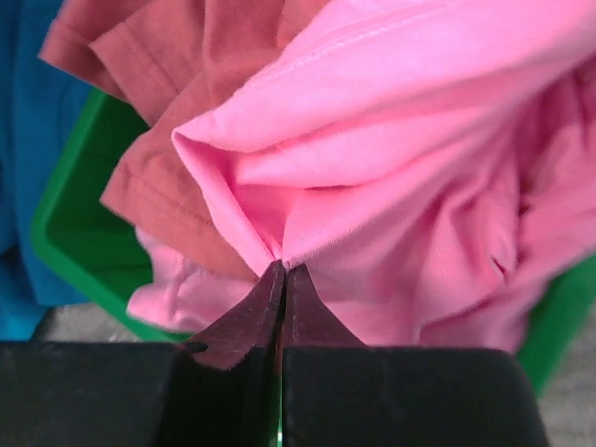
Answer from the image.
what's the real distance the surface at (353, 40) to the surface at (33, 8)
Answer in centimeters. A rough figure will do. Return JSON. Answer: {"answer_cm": 25}
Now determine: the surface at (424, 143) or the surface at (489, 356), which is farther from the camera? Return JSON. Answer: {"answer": "surface at (424, 143)"}
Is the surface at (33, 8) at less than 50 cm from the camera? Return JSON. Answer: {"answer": true}
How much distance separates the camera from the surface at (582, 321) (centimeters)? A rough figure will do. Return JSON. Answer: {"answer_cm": 13}
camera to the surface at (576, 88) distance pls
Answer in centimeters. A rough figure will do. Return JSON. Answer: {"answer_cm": 15}
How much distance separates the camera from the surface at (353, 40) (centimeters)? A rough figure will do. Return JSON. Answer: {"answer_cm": 12}
